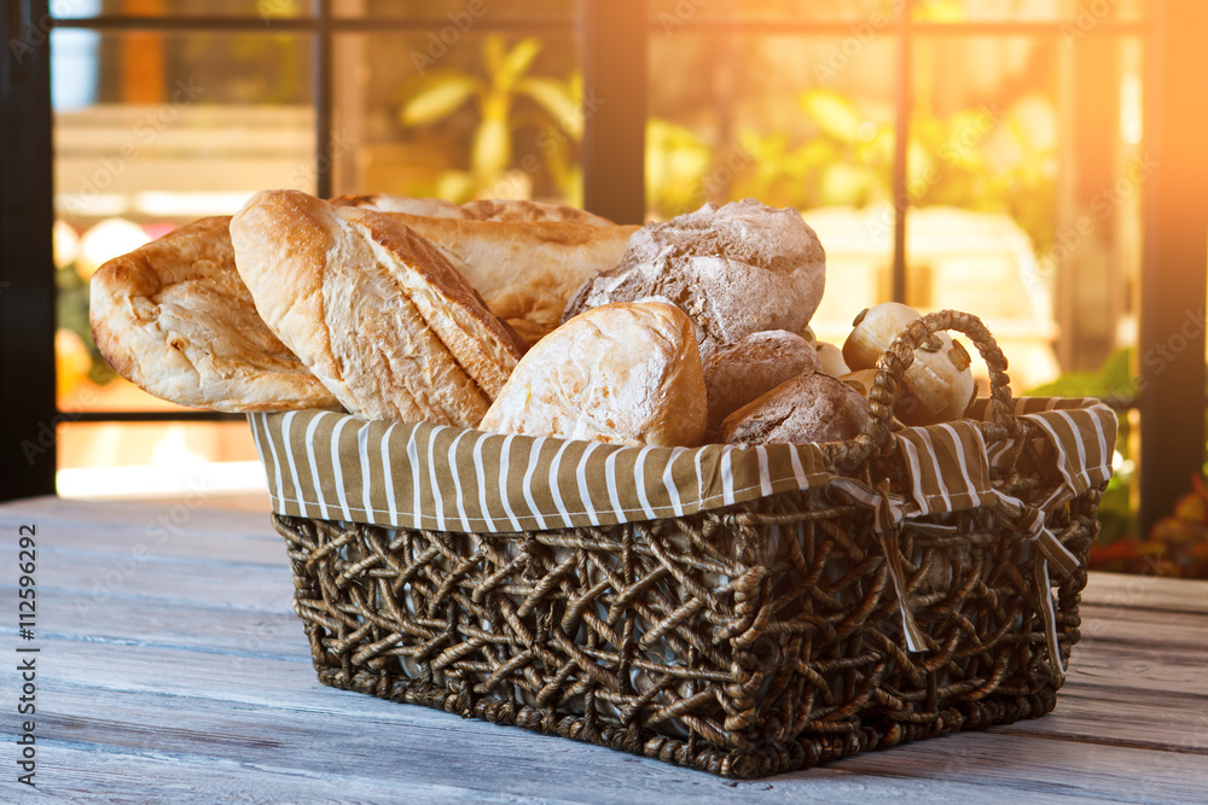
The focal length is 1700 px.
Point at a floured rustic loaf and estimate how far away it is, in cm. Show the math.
Position in the image: (371, 309)
Edges: (238, 213), (492, 398)
Apparent span = sqrt((492 - 238)^2 + (398 - 213)^2) = 314 px
Real span ≈ 14.6 cm
Depth = focal length * real span / apparent span = 1700 * 14.6 / 314 = 79.0 cm
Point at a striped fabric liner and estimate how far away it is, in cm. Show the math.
Position in the image: (605, 473)
Edges: (267, 473), (1107, 461)
Apparent span = sqrt((1107 - 267)^2 + (473 - 461)^2) = 840 px
Real span ≈ 34.4 cm
Depth = focal length * real span / apparent span = 1700 * 34.4 / 840 = 69.6 cm
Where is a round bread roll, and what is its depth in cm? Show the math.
Position in the image: (721, 269)
Edges: (571, 298), (825, 264)
Apparent span = sqrt((825 - 571)^2 + (298 - 264)^2) = 256 px
Real span ≈ 12.7 cm
Depth = focal length * real span / apparent span = 1700 * 12.7 / 256 = 84.3 cm
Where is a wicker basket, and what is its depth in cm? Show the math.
Position in the image: (733, 607)
Edges: (311, 643), (1084, 565)
Apparent span = sqrt((1084 - 311)^2 + (643 - 565)^2) = 777 px
Real span ≈ 31.9 cm
Depth = focal length * real span / apparent span = 1700 * 31.9 / 777 = 69.8 cm
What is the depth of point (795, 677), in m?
0.670
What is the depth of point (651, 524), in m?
0.656
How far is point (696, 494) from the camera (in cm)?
63.9
